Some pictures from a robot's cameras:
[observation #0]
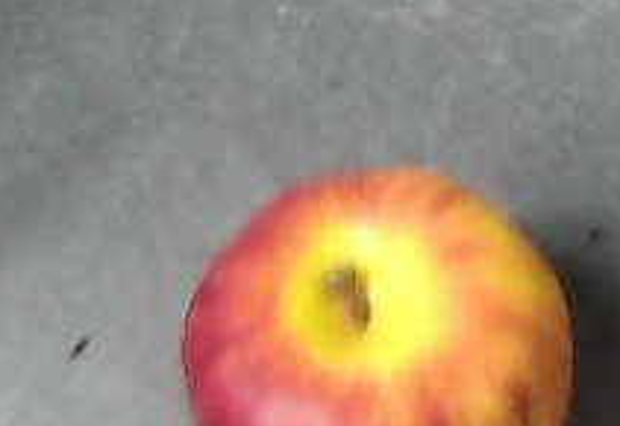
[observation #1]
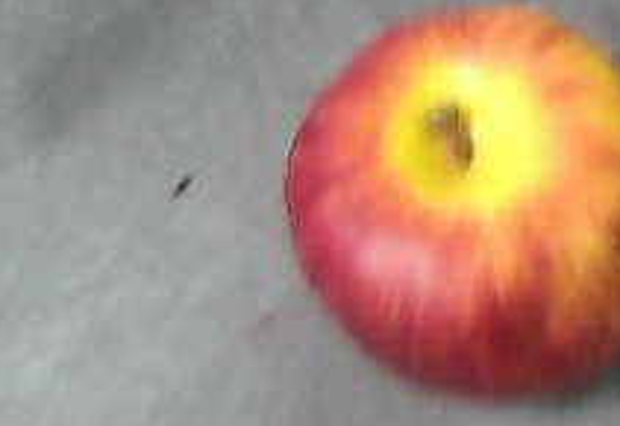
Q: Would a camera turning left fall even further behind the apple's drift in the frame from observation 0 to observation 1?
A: Yes
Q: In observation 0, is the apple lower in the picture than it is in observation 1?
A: Yes
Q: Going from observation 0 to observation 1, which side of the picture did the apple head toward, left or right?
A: Right
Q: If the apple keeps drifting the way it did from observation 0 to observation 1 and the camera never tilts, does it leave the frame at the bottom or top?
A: Top
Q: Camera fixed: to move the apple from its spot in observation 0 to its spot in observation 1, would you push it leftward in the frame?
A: No
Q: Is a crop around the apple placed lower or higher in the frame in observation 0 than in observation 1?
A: Lower
